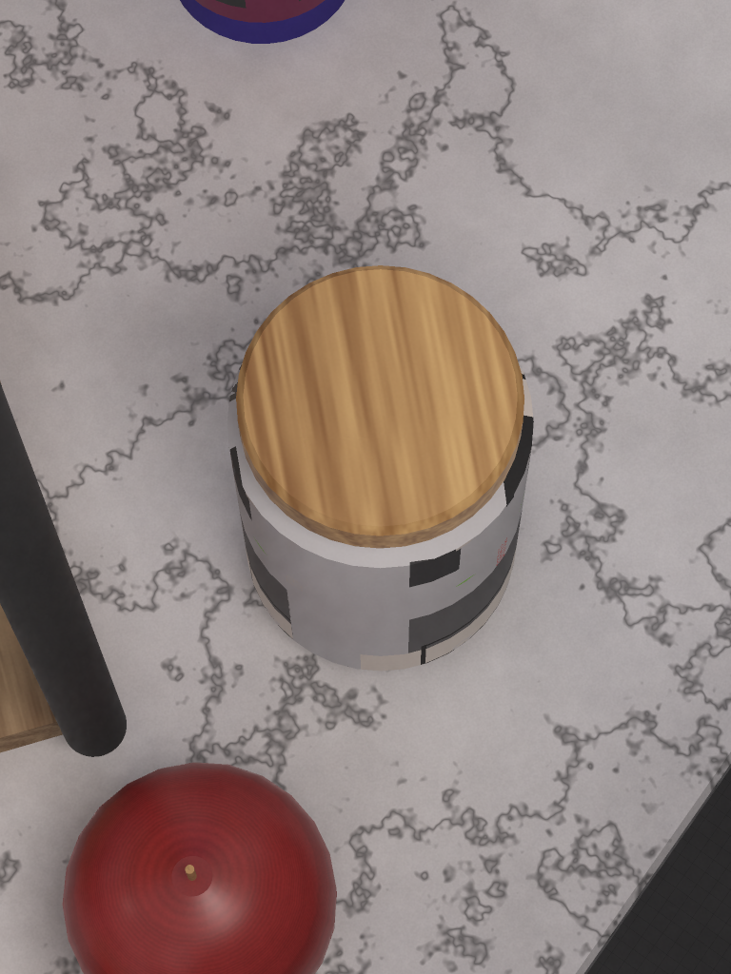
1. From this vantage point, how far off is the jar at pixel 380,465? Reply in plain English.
Along the camera's viewing axis, the jar at pixel 380,465 is 724 mm out.
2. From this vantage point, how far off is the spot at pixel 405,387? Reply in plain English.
Along the camera's viewing axis, the spot at pixel 405,387 is 731 mm out.
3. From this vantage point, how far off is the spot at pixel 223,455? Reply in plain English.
Along the camera's viewing axis, the spot at pixel 223,455 is 868 mm out.
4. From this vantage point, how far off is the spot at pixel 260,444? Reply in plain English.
Along the camera's viewing axis, the spot at pixel 260,444 is 726 mm out.
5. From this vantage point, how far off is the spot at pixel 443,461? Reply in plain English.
Along the camera's viewing axis, the spot at pixel 443,461 is 724 mm out.
